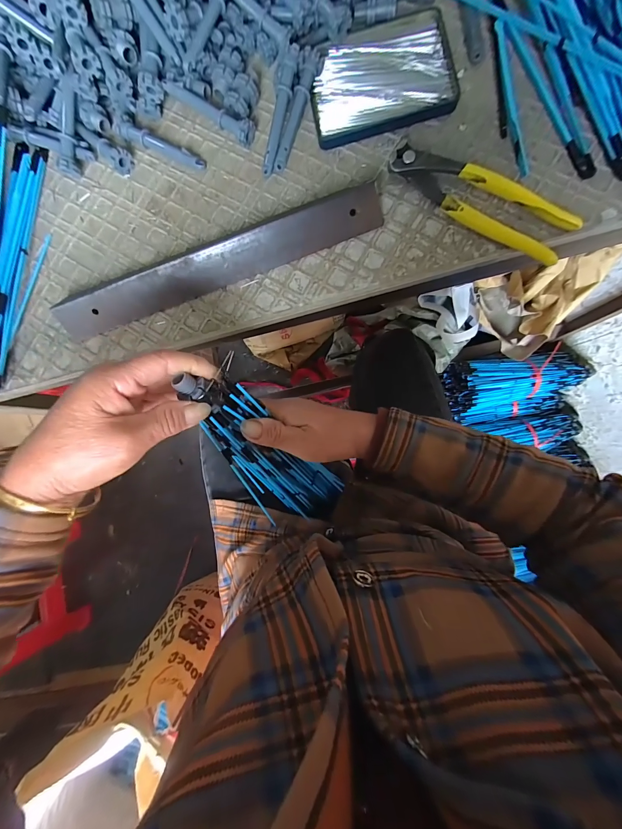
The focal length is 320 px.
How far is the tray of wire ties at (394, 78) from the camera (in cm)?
29.7
